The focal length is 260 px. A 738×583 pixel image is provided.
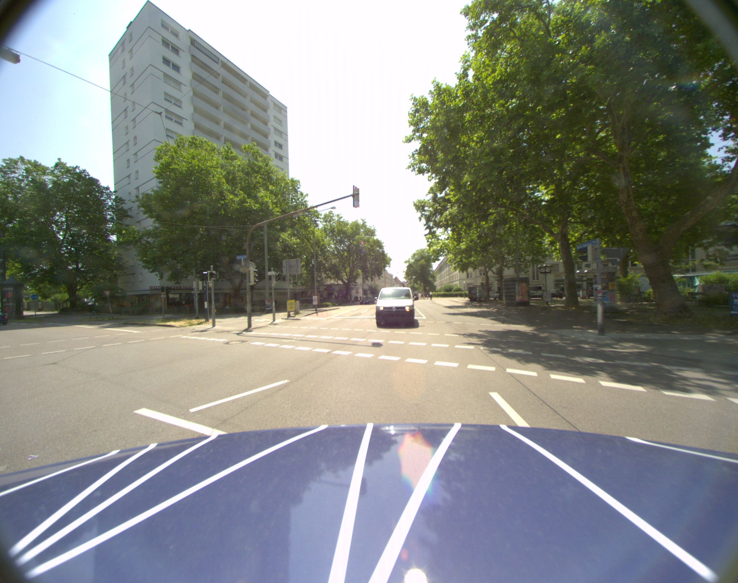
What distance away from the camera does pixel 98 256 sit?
38.2 metres

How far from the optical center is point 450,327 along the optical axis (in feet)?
40.8

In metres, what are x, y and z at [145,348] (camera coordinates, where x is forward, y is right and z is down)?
(9.54, -8.28, 1.97)

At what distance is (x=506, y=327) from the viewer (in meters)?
12.6

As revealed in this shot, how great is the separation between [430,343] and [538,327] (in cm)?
703

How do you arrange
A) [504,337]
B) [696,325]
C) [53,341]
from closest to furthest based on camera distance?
[504,337] < [696,325] < [53,341]

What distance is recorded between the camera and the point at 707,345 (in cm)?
724

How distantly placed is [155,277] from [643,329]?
2065 inches

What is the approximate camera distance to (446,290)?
2746 inches

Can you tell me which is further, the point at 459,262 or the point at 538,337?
the point at 459,262

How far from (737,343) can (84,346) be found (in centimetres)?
2198

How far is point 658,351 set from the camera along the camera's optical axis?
698 centimetres

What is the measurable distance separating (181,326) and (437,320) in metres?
15.8

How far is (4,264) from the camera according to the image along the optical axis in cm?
3866

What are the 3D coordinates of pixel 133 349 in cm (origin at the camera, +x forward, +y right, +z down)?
(938, -856, 198)

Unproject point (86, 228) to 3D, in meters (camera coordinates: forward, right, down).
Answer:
(36.59, -40.06, -9.35)

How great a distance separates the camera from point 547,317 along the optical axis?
15044 millimetres

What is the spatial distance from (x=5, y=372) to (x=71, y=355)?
2.07 metres

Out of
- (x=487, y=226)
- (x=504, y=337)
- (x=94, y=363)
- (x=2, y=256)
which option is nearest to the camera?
(x=94, y=363)

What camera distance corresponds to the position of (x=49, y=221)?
114 ft

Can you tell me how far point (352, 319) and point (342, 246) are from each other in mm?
34472

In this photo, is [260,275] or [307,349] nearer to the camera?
[307,349]

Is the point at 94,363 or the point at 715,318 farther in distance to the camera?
the point at 715,318
